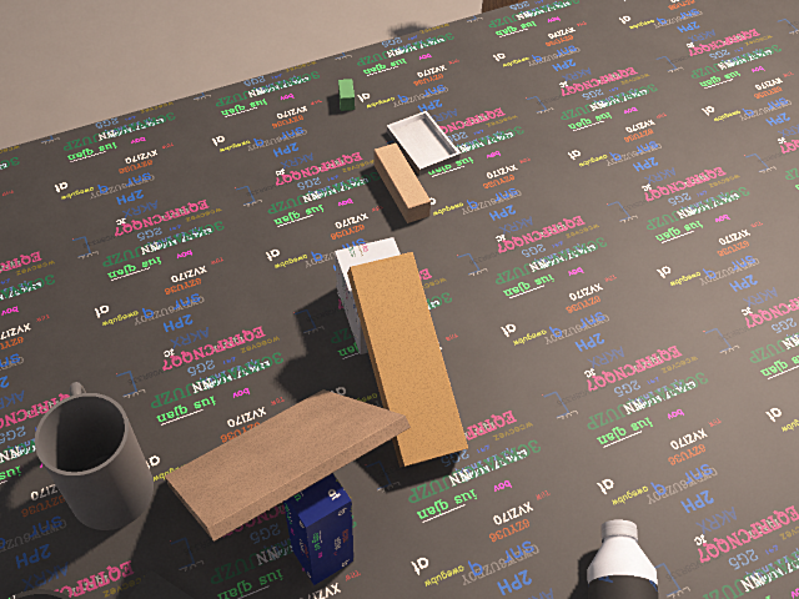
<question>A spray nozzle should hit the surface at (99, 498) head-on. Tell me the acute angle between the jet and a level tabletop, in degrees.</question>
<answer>around 0 degrees</answer>
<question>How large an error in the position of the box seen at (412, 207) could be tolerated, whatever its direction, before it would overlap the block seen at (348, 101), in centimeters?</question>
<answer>around 9.3 cm</answer>
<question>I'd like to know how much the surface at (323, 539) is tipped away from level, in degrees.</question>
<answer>around 90 degrees</answer>
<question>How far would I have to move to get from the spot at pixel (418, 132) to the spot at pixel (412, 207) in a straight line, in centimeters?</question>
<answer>around 13.9 cm</answer>
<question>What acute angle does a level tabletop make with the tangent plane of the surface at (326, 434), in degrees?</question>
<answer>around 49 degrees</answer>
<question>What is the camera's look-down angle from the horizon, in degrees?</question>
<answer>around 54 degrees</answer>
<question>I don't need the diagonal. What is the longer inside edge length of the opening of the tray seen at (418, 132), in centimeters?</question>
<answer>around 7.4 cm</answer>
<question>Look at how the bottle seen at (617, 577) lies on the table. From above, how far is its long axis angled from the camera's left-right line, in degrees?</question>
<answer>around 86 degrees</answer>
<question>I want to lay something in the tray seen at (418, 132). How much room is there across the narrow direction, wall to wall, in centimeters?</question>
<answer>around 4.8 cm</answer>
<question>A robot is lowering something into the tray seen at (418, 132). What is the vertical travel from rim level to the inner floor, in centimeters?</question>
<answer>around 0.8 cm</answer>
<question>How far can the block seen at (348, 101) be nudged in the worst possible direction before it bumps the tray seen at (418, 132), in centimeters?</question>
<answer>around 5.3 cm</answer>
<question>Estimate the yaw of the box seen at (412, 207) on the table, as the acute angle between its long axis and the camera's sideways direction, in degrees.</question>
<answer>around 66 degrees</answer>
